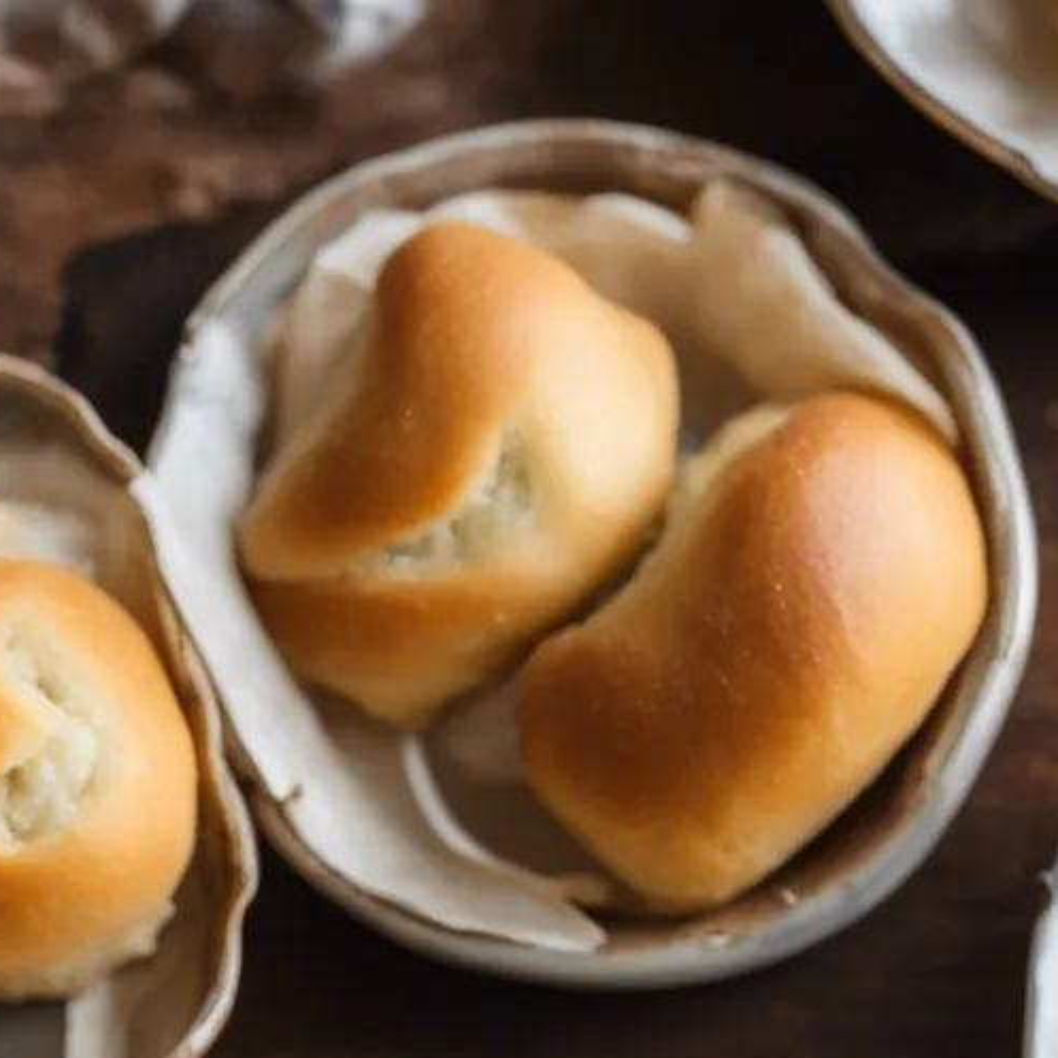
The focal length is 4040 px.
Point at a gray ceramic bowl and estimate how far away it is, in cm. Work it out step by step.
Location: (990, 463)
Edges: (546, 122), (839, 927)
Apparent size = √((839 − 546)² + (927 − 122)²) = 857 px
True size ≈ 14.8 cm
Distance = focal length × true size / apparent size = 4040 × 14.8 / 857 = 69.8 cm
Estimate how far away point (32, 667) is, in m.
0.68
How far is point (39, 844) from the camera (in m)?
0.67
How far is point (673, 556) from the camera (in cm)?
69.0
